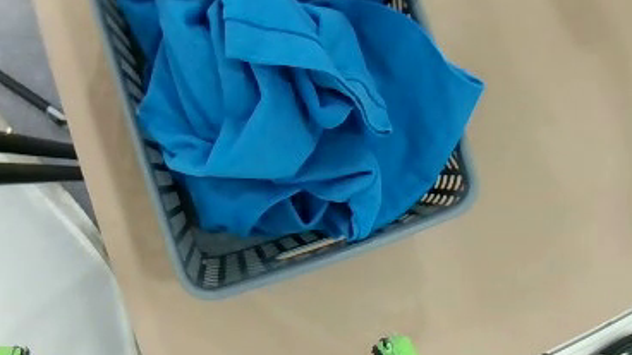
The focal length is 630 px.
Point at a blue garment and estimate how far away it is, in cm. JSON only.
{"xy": [284, 60], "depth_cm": 33.7}
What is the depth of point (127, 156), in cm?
53.9
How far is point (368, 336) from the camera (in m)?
0.552
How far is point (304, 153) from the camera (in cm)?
39.4
